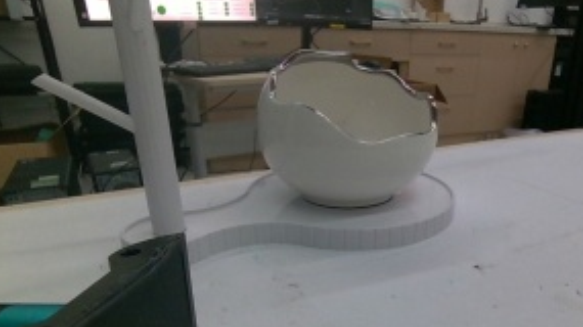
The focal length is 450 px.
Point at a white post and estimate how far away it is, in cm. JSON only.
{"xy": [148, 107], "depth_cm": 24.9}
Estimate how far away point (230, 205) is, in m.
0.336
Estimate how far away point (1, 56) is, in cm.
248.1
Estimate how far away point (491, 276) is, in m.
0.271
